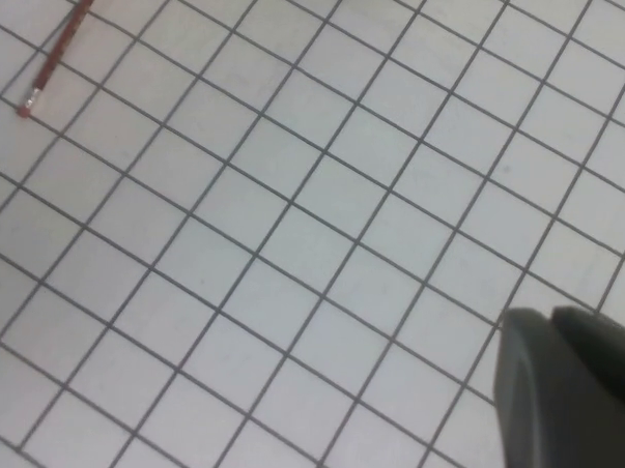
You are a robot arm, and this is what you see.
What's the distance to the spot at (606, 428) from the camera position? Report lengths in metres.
Maybe 0.075 m.
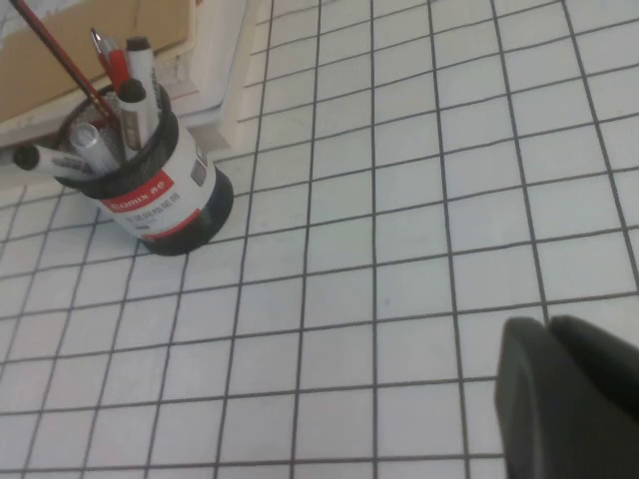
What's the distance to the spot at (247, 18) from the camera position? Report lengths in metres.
Maybe 0.530 m.
